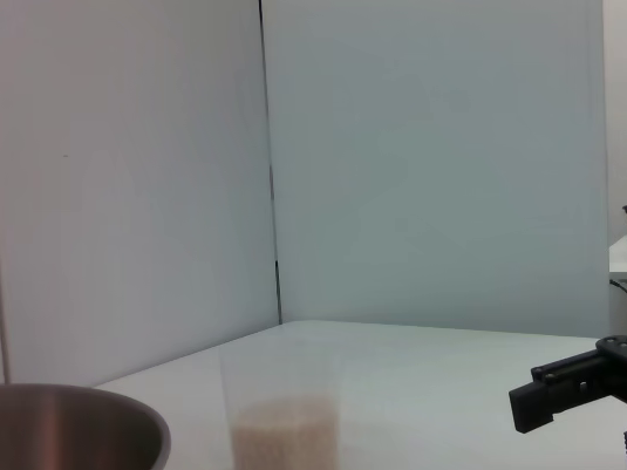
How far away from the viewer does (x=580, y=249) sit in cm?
75.4

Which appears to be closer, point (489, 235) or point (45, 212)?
point (45, 212)

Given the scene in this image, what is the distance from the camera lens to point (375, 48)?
0.815 metres

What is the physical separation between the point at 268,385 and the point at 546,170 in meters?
0.488

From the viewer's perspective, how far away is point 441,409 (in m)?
0.510

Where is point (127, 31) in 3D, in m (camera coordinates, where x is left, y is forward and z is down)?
(0.175, 0.683, -0.192)

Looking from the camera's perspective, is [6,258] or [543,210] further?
[543,210]

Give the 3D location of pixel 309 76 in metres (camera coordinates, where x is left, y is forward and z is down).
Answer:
(0.004, 0.854, -0.189)

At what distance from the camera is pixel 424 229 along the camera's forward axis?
813mm

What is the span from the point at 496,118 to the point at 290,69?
25.5 cm

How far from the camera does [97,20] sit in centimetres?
65.4

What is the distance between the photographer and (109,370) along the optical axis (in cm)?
65.8

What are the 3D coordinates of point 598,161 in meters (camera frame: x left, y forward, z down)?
(-0.295, 0.741, -0.076)

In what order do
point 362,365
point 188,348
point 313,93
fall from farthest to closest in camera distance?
point 313,93, point 188,348, point 362,365

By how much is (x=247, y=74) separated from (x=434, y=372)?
1.395 ft

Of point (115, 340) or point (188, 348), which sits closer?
point (115, 340)

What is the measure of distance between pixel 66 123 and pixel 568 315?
0.537 meters

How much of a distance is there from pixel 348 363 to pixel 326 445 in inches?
11.22

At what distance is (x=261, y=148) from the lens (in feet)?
2.844

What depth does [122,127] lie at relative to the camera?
677 millimetres

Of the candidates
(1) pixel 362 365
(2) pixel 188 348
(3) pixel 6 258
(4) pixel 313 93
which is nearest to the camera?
(3) pixel 6 258

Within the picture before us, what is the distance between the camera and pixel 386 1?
2.637 ft

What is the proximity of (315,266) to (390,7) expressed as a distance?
0.313 metres
